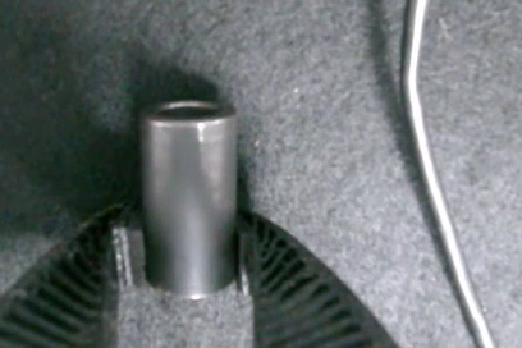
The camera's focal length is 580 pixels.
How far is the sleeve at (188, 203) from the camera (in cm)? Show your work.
True span ≈ 3.8 cm
Endpoints: (188, 100), (188, 298)
Span in pixels = 298 - 100 = 198 px
Distance from the camera = focal length × true span / span in pixels = 580 × 3.8 / 198 = 11.1 cm
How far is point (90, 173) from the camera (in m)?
0.125
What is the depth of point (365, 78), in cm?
12.2
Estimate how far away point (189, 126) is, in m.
0.105
